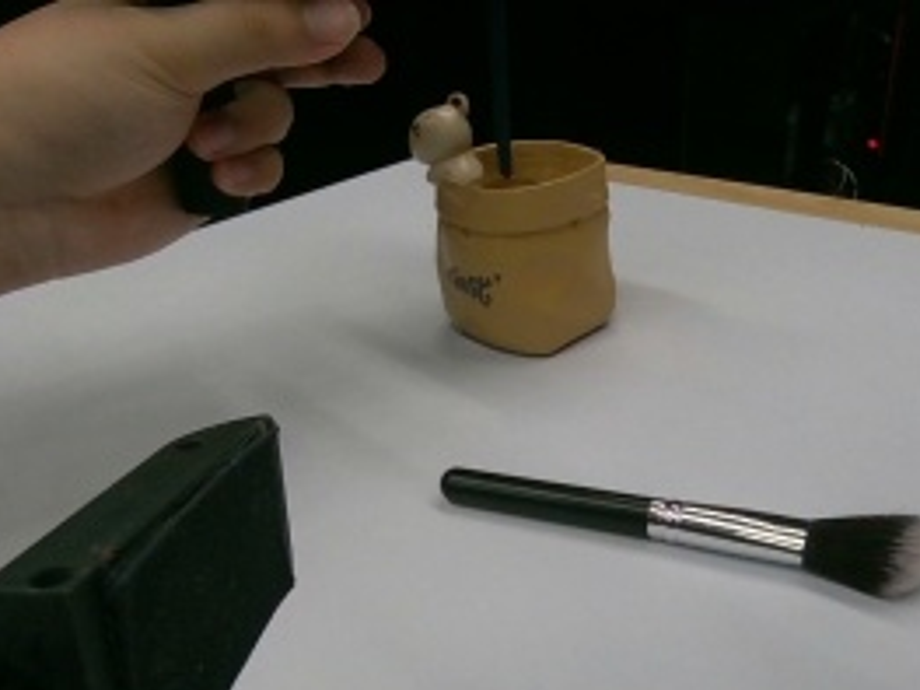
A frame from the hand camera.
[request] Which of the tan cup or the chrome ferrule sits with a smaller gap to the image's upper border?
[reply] the tan cup
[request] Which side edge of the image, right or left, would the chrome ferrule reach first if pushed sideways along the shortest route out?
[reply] right
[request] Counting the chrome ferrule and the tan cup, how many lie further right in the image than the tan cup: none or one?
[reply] one
